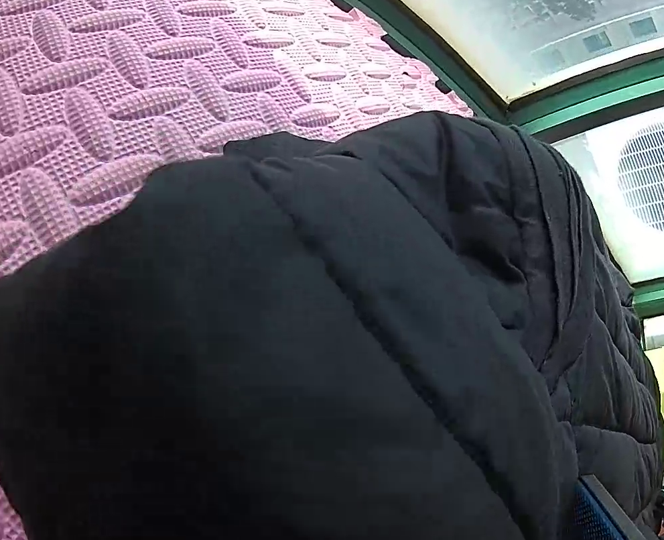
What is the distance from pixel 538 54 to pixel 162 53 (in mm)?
345

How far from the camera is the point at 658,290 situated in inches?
28.17

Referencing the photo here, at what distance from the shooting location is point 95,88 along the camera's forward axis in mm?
128

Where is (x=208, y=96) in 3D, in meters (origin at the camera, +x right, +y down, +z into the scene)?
(-0.054, -0.075, 0.161)

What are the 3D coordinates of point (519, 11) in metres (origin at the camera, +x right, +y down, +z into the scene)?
(0.152, -0.245, 0.294)

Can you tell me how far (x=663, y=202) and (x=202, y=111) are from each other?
0.65m

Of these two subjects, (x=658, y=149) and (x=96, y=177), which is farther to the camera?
(x=658, y=149)

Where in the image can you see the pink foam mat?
(21, 94)

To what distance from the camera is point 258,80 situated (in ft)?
0.59

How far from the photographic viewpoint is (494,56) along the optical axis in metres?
0.35

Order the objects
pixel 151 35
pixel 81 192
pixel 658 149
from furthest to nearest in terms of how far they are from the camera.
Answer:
pixel 658 149, pixel 151 35, pixel 81 192

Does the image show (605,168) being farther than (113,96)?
Yes

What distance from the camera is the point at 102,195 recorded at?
0.12 m

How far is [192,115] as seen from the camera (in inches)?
6.10

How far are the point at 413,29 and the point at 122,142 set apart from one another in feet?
0.88

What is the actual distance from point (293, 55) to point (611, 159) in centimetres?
45.8

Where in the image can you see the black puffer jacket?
(283, 429)

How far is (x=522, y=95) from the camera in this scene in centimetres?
38.6

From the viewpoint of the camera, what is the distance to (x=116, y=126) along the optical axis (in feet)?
0.43
